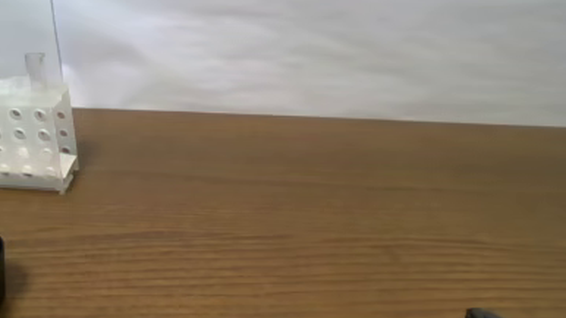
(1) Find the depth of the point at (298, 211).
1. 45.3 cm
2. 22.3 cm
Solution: 1
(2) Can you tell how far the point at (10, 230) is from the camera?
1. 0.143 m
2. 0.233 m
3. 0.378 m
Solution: 3
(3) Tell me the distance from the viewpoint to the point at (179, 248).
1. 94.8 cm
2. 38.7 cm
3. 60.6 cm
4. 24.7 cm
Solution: 2
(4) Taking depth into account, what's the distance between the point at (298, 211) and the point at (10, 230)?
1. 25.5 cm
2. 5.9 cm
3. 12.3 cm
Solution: 1
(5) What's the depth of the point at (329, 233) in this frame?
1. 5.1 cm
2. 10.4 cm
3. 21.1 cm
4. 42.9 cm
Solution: 4
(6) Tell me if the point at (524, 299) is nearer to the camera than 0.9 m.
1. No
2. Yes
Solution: 2
